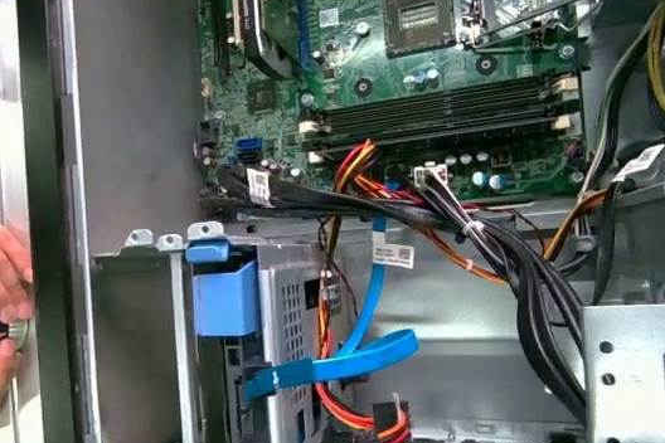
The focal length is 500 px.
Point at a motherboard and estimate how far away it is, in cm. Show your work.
Position in the image: (440, 54)
Opposite edges: (202, 74), (578, 74)
Size in pixels = 578 - 202 = 376 px
True size ≈ 24.4 cm
Depth = focal length · true size / size in pixels = 500 · 24.4 / 376 = 32.4 cm
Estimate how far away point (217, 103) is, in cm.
36.5
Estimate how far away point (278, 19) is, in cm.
29.5
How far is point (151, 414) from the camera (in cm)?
28.7
